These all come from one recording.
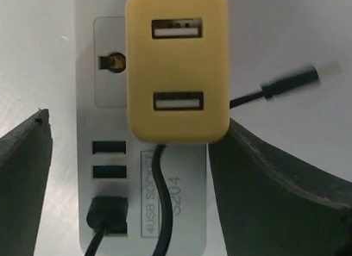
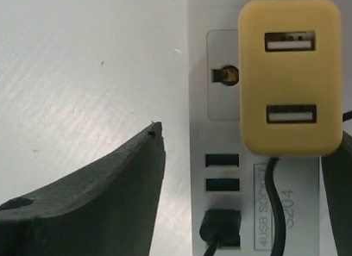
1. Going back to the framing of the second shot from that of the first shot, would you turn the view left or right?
left
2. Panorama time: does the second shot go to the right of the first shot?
no
